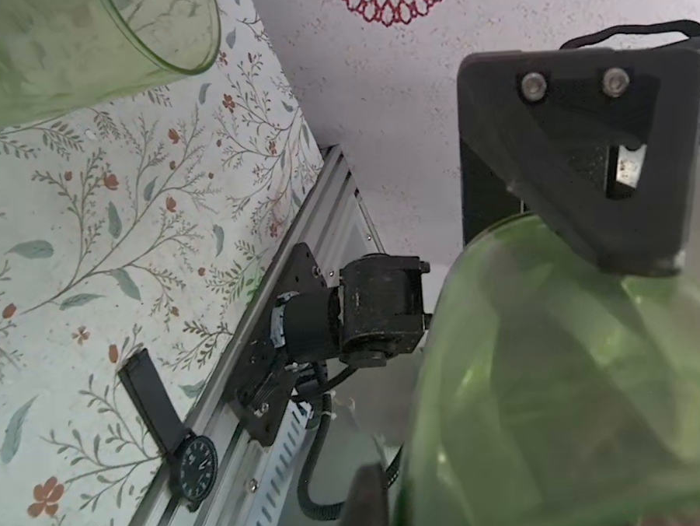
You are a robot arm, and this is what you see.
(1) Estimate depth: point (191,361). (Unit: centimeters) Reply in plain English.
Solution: Close to 42.4 centimetres.
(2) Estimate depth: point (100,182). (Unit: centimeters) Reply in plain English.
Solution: Close to 37.2 centimetres.
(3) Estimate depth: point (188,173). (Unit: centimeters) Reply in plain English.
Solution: Close to 45.3 centimetres.
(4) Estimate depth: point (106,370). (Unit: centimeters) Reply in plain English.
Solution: Close to 35.7 centimetres.
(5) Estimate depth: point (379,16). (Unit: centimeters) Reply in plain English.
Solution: Close to 64.2 centimetres.
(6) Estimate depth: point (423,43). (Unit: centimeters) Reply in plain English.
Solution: Close to 64.9 centimetres.
